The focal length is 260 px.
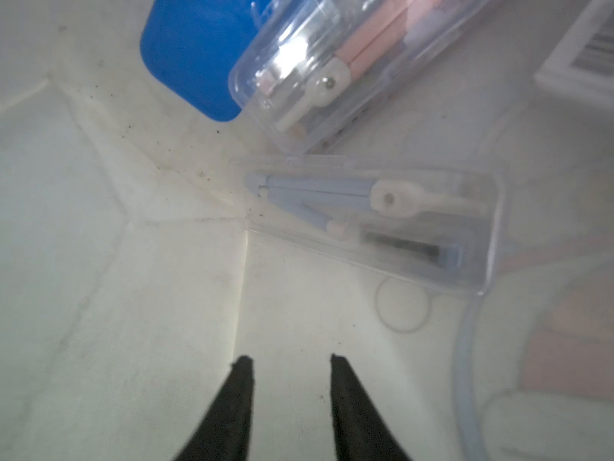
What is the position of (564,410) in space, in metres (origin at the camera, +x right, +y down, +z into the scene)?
(0.105, 0.068, 0.113)

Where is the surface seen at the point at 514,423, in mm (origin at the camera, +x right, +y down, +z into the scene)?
(93, 81, 123)

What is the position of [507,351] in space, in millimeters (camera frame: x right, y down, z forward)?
(89, 51, 122)

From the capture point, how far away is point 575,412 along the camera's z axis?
4.39 inches

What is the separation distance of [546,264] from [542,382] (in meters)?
0.05

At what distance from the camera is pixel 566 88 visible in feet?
0.32

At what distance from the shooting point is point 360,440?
62 mm

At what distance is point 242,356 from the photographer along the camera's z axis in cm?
9.6

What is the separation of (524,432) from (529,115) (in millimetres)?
127

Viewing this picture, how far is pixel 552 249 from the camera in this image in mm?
110

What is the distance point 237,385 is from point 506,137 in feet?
0.45

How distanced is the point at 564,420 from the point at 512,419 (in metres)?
0.02

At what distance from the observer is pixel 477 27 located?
0.365 feet

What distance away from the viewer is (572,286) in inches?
4.24

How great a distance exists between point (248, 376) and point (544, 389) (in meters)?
0.12

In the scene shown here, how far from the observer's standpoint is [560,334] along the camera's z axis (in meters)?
0.11

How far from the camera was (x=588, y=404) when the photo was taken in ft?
0.36
